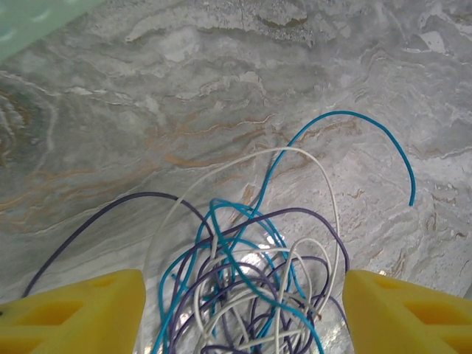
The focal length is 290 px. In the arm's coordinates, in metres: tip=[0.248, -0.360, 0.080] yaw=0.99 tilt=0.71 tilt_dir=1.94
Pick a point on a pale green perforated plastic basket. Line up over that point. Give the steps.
Pale green perforated plastic basket: pixel (26, 20)
Going straight down, the gripper lands at: (194, 260)
Error right in the image ≈ -0.070 m
Error up in the image ≈ 0.093 m
Image right, in the arm's axes = (cos(yaw), sin(yaw)) = (cos(0.99), sin(0.99)) = (0.549, 0.836)
Image up, in the arm's axes = (-sin(yaw), cos(yaw)) = (-0.836, 0.549)
Move = error right * image right + error up * image up = -0.070 * (0.549, 0.836) + 0.093 * (-0.836, 0.549) = (-0.116, -0.007) m
Goal = tip + move = (0.248, -0.360) + (-0.116, -0.007) = (0.132, -0.367) m
Distance to move = sqrt((-0.116)^2 + (-0.007)^2) = 0.116 m
Already lined up (within 0.02 m)? 0.116 >= 0.02, so no
